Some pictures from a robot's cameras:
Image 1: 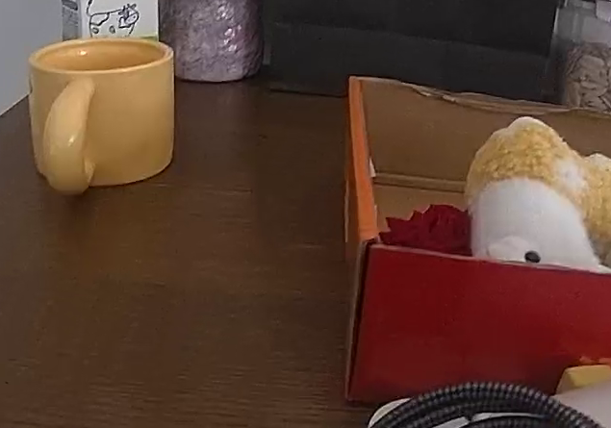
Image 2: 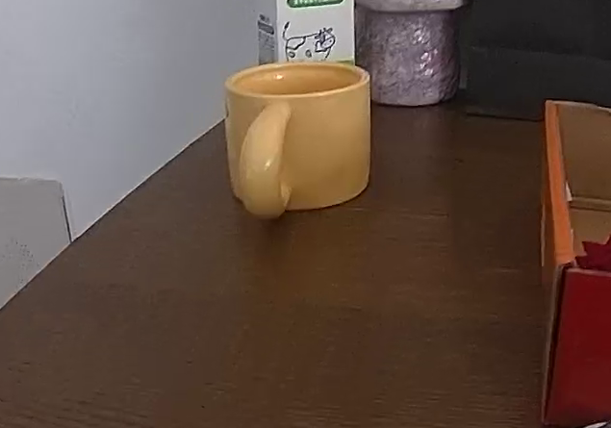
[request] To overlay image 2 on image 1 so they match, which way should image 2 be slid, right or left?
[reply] left
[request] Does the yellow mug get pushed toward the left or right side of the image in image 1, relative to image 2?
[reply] left
